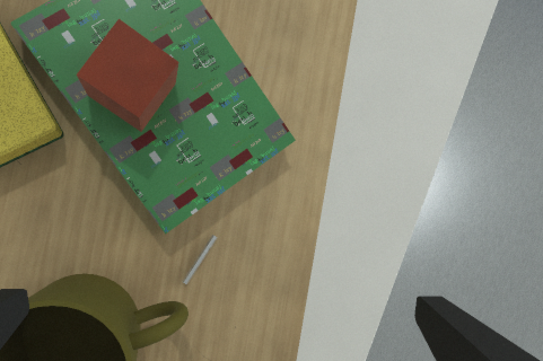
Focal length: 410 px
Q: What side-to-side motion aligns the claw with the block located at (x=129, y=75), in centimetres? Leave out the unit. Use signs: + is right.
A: -7.1
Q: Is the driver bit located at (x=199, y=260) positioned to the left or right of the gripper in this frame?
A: left
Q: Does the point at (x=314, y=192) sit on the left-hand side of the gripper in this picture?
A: No.
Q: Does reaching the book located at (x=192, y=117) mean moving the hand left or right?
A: left
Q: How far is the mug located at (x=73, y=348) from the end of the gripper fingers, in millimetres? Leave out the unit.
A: 245
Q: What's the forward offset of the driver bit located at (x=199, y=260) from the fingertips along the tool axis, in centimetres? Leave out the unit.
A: 20.4
